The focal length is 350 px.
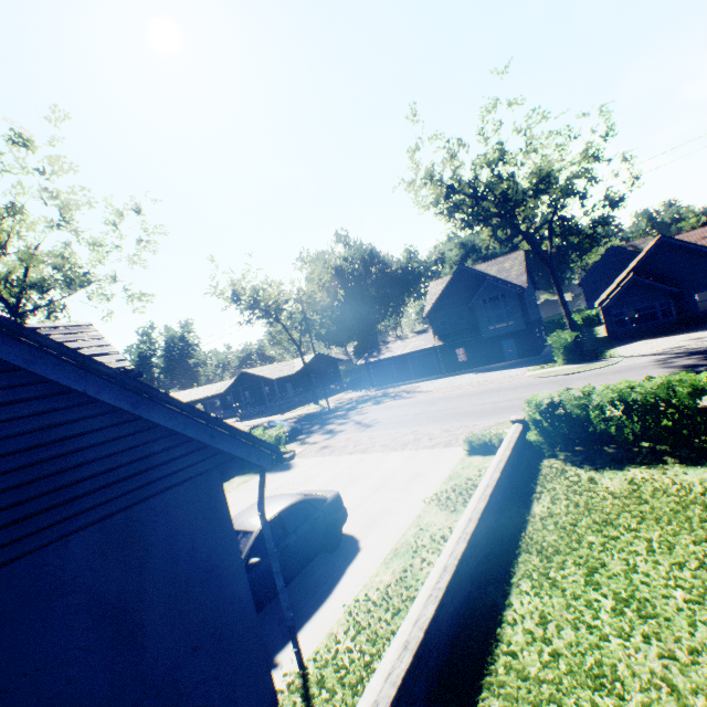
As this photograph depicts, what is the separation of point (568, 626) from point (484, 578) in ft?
5.05

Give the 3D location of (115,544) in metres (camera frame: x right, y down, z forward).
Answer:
(-2.63, 2.11, 3.91)

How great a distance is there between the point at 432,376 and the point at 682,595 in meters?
36.9

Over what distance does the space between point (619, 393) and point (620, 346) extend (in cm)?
2288

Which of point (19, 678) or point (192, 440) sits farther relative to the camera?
point (192, 440)

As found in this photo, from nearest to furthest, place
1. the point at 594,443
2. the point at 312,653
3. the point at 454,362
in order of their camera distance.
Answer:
the point at 312,653, the point at 594,443, the point at 454,362

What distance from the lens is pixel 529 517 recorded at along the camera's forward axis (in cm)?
798

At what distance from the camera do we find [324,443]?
20859 millimetres

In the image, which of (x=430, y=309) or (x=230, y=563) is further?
(x=430, y=309)

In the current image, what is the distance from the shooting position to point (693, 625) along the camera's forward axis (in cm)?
461

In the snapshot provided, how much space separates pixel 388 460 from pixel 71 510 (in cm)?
1225

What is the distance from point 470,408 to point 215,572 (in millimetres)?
17685

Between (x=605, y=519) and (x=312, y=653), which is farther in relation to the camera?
(x=605, y=519)

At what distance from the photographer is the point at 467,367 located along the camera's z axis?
39.2m

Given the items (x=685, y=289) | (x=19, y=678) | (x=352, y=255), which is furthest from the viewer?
(x=352, y=255)

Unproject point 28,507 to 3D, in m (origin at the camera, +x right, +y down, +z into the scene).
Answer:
(-3.14, 1.49, 3.42)

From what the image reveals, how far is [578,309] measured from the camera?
77.8 meters

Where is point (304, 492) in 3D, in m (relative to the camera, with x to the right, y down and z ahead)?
(-1.40, 3.95, 10.06)

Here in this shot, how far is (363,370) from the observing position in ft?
229

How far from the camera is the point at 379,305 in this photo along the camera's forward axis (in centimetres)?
7494

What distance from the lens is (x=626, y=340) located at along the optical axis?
2998cm

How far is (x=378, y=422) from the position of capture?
23.0 metres

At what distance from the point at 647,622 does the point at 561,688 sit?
1.63 m
